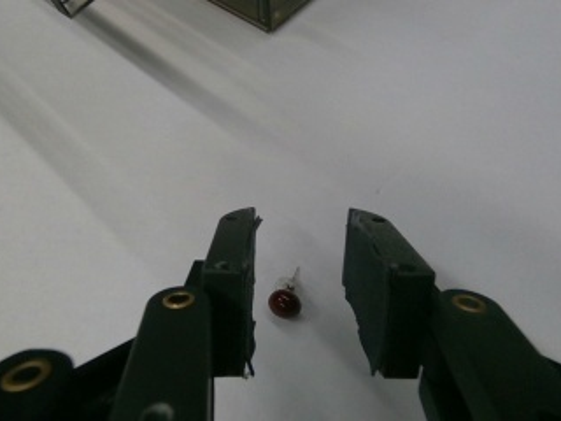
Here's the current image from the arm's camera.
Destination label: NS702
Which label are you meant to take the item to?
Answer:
The item should go to the label NS702.
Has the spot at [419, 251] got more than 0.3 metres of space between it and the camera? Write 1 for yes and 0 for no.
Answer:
0
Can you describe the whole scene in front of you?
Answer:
My two black gripper fingers are open above a plain white surface, with a small dark red, rounded object that has a thin pin-like end lying between them. Near the top edge, parts of what look like glass items with dark metal edges are visible, and soft shadows stretch across the surface.
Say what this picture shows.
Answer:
It shows a small dark red object with a thin pin lying on a white surface between the open black fingers of a gripper.
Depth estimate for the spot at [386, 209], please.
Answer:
Roughly 0.150 metres.
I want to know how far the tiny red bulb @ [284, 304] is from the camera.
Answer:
The camera is 0.130 metres from the tiny red bulb @ [284, 304].
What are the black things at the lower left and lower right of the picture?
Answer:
Your gripper's fingers
